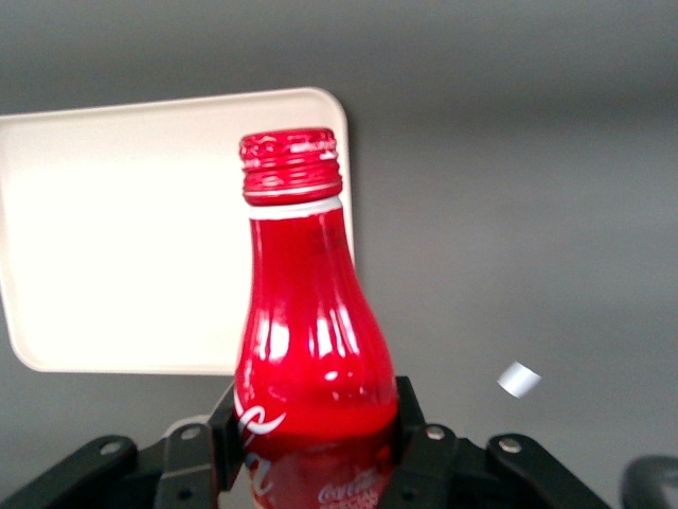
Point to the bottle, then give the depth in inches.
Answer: (310, 350), 4.3 inches
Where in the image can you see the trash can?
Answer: I don't see any trash can in this image.
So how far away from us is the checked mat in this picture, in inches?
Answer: This photo doesn't show any checked mat.
